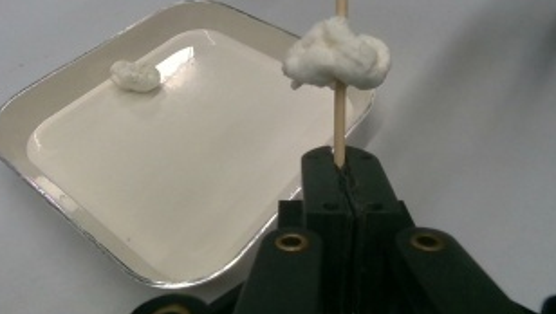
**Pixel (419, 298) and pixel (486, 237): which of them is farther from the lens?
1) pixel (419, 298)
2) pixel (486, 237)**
2)

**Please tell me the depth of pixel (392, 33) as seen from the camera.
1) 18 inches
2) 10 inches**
2)

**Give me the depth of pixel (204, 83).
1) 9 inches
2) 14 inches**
1)

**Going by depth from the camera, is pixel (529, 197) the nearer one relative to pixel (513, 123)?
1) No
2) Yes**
2)

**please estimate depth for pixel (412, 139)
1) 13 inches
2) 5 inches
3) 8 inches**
3)

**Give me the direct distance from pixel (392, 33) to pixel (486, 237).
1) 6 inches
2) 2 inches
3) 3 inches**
1)

